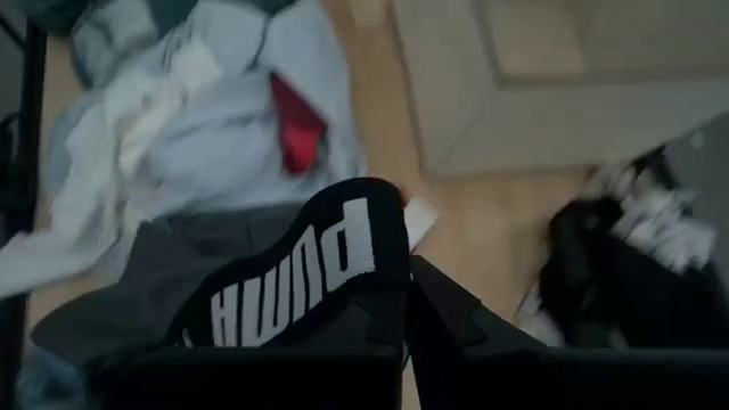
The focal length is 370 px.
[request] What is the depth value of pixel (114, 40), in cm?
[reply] 39.8 centimetres.
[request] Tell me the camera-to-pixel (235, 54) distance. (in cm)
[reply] 38.7 centimetres.
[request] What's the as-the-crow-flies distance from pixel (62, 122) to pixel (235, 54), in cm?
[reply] 20.6 centimetres.
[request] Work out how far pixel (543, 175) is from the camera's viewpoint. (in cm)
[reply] 48.0 centimetres.
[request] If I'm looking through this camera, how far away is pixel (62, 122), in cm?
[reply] 39.8 centimetres.
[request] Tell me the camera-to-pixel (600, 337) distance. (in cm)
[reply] 31.8 centimetres.
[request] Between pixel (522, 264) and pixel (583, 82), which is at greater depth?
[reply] Pixel (522, 264).
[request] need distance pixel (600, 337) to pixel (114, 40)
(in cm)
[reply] 56.9 centimetres.
